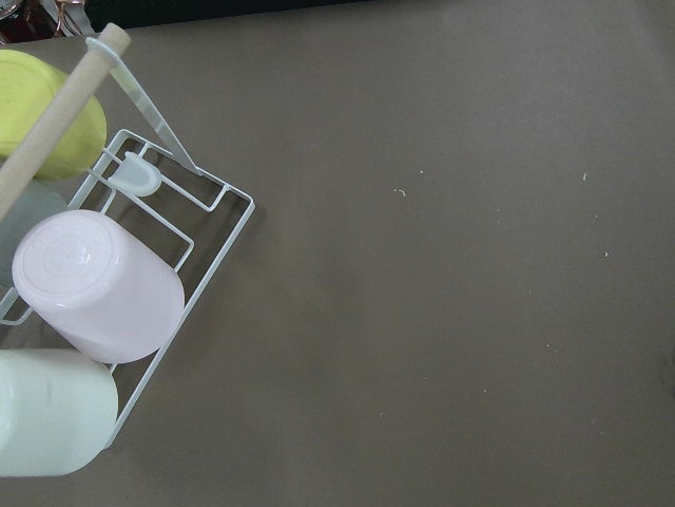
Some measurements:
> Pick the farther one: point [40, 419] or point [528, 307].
Seen from the camera, of point [40, 419] and point [528, 307] the further one is point [528, 307].
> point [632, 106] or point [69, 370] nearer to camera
Of point [632, 106] and point [69, 370], the lower depth value goes to point [69, 370].
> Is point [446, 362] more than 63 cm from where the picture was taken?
no
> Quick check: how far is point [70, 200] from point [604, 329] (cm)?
Going straight from point [70, 200] to point [604, 329] covers 46.5 cm.
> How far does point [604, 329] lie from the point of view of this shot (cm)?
Point [604, 329] sits 41.0 cm from the camera.
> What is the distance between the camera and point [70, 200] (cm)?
Looking through the camera, point [70, 200] is about 41.9 cm away.
